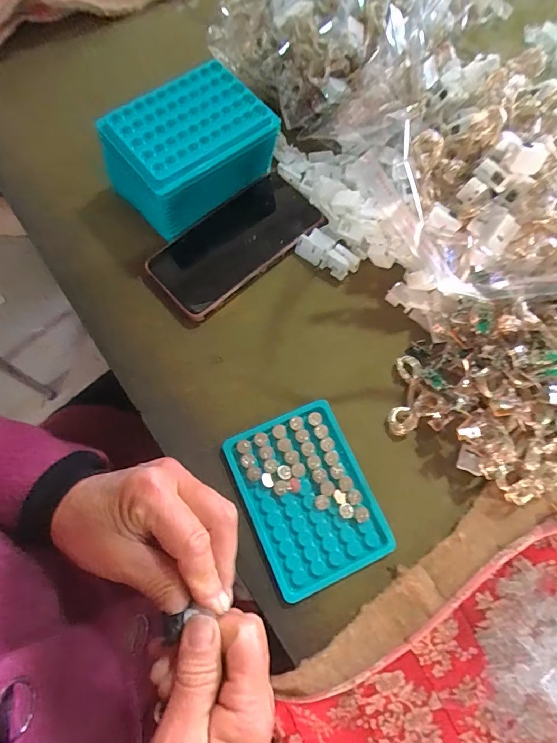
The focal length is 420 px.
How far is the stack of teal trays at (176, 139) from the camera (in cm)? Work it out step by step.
Opposite edges: (117, 193), (256, 96)
Physical size ≈ 15.9 cm
Size in pixels = √((256 − 117)² + (193 − 96)²) = 169 px
Depth = focal length × physical size / size in pixels = 420 × 15.9 / 169 = 39.5 cm
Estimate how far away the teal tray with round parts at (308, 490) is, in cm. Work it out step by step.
Opposite edges: (267, 421), (344, 578)
Physical size ≈ 13.9 cm
Size in pixels = √((344 − 267)² + (578 − 421)²) = 175 px
Depth = focal length × physical size / size in pixels = 420 × 13.9 / 175 = 33.4 cm
